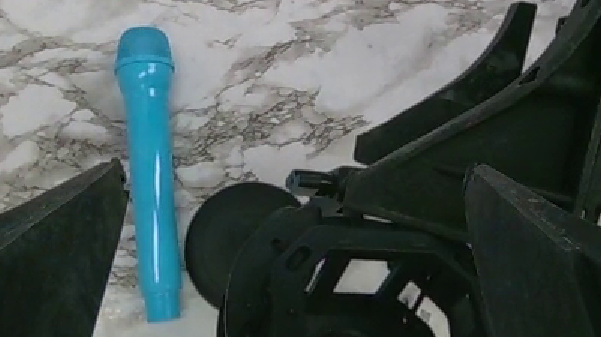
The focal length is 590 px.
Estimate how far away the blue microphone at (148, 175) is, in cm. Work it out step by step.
Actual size ~ 23.1 cm
Endpoints: (142, 27), (155, 320)
Size in pixels = sqrt((155 - 142)**2 + (320 - 27)**2) = 293 px
Depth = focal length * actual size / size in pixels = 590 * 23.1 / 293 = 46.5 cm
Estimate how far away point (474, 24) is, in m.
0.64
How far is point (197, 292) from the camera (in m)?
0.46
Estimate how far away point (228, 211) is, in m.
0.48
